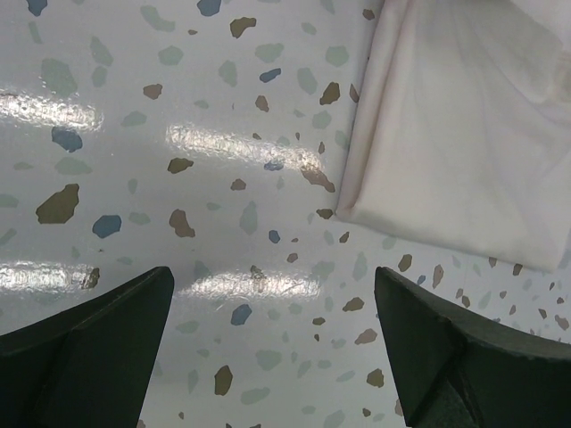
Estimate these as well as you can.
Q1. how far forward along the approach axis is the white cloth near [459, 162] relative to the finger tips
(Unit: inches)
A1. approx. 5.2 inches

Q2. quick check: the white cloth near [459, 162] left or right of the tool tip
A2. right

